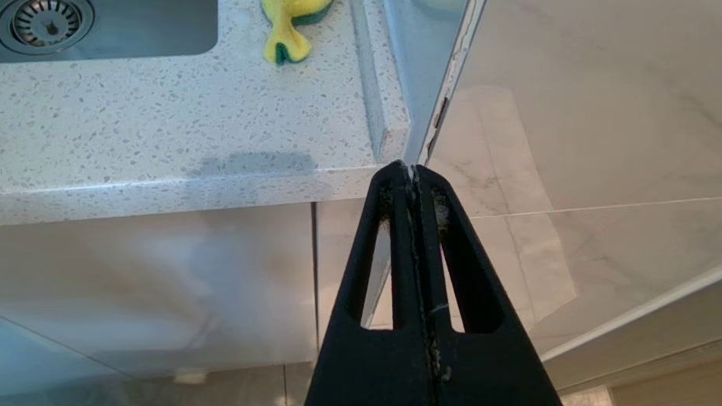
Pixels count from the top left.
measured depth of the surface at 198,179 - 0.296 m.
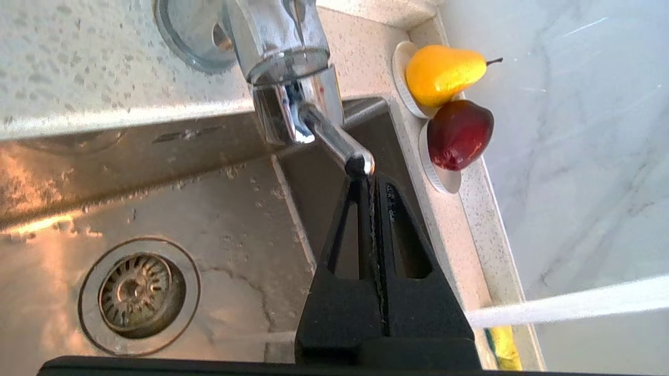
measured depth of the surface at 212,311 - 0.390 m.
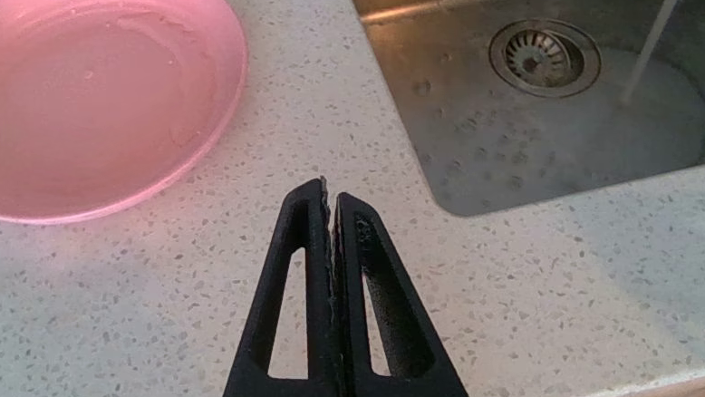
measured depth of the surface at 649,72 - 0.665 m.
